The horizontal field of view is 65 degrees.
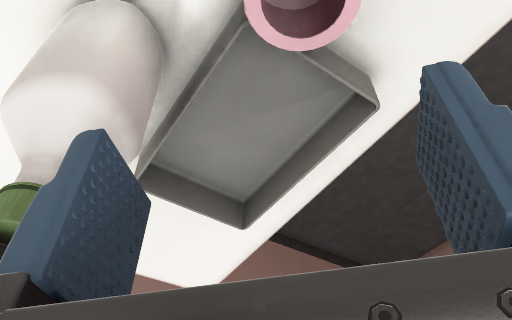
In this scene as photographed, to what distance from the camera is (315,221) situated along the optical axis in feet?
5.923

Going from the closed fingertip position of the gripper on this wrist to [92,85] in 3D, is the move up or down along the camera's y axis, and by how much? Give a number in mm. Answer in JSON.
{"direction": "up", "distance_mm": 30}

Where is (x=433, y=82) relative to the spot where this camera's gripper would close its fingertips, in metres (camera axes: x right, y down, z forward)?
(0.043, -0.015, -0.027)

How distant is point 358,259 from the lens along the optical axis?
6.646 ft

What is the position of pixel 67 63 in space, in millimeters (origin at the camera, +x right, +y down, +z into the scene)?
(-91, -46, 194)

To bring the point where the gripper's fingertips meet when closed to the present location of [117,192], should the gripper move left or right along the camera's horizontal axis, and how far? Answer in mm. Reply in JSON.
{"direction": "left", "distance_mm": 46}

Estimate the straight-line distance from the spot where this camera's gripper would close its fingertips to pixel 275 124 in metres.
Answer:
0.190

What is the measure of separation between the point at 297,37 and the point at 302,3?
1.51 inches

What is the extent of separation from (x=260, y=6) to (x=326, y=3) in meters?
0.060

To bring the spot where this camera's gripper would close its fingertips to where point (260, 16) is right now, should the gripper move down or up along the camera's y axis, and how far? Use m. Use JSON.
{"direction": "up", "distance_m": 0.068}

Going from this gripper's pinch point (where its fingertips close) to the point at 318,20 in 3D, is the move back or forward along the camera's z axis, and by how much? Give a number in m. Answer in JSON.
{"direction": "forward", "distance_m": 0.104}

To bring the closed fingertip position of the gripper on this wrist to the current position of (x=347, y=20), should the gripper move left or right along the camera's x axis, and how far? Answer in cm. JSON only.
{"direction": "right", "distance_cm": 4.4}

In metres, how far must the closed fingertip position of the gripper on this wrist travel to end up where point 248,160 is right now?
0.216

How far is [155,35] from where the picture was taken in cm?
26.1

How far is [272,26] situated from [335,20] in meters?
0.039

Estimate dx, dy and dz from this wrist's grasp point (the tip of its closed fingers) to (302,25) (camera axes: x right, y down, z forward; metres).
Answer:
(0.024, -0.074, 0.106)

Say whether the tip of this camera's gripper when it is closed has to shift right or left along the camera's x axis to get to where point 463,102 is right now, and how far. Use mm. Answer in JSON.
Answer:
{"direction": "right", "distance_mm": 46}

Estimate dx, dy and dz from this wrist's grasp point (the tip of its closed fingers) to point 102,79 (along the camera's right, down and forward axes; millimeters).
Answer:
(-77, -33, 62)

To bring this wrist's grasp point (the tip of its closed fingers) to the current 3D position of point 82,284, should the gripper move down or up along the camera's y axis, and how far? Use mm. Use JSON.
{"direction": "down", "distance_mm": 37}

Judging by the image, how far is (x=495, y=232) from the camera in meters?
0.080
